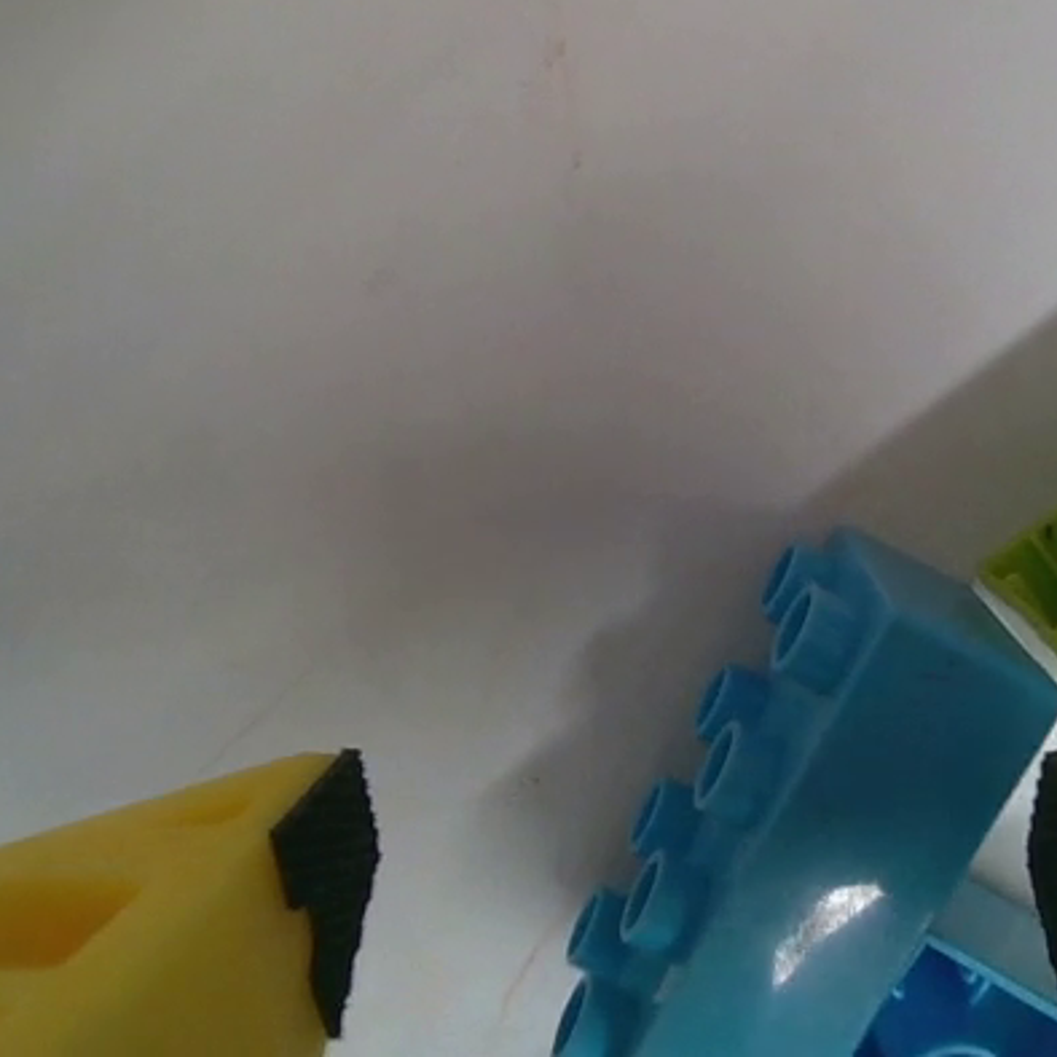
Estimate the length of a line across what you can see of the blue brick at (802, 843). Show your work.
Physical size ≈ 2.6 cm
Edge pixels: (692, 782), (933, 916)
Size in the image = √((933 - 692)² + (916 - 782)²) = 276 px
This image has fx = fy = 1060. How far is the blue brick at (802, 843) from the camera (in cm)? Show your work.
Depth = focal length × physical size / size in the image = 1060 × 2.6 / 276 = 10.0 cm
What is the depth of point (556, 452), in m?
0.124
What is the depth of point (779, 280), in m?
0.122
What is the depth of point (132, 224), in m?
0.119
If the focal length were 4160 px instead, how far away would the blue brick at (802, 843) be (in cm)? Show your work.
Depth = focal length × physical size / size in the image = 4160 × 2.6 / 276 = 39.2 cm
